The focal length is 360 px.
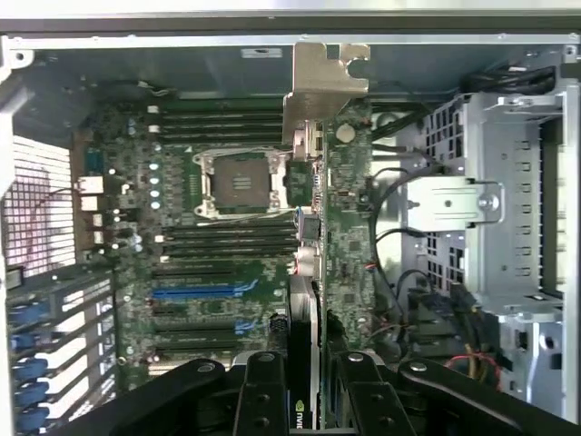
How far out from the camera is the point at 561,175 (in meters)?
0.305

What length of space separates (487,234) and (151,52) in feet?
1.021

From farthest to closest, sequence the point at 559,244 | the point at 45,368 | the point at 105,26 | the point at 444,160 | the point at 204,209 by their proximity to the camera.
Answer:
the point at 204,209, the point at 444,160, the point at 559,244, the point at 45,368, the point at 105,26

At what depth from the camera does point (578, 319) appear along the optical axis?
0.252m

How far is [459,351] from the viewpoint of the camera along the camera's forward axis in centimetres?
32.5

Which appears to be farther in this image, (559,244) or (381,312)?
(381,312)

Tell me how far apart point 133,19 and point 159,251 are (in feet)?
0.746

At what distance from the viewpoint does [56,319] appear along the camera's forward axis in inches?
11.23

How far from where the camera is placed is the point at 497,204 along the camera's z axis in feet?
1.037

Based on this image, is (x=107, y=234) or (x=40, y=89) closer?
(x=40, y=89)

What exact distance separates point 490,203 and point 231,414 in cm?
30.2

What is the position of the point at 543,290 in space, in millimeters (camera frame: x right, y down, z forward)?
(230, 62, 320)

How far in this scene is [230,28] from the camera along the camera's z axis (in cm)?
23.6

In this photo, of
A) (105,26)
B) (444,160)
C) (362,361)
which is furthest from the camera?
(444,160)

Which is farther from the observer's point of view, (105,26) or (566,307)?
(566,307)

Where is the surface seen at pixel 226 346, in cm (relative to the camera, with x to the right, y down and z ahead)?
(-7.0, 13.7, 39.3)

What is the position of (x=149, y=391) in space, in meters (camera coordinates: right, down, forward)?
(-0.034, 0.041, 0.086)

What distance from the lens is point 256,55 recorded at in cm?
28.0

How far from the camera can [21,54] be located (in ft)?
0.772

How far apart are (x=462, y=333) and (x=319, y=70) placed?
292 mm

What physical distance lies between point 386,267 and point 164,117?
0.293 metres

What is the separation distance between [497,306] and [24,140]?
40.8cm

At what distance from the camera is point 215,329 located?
392mm
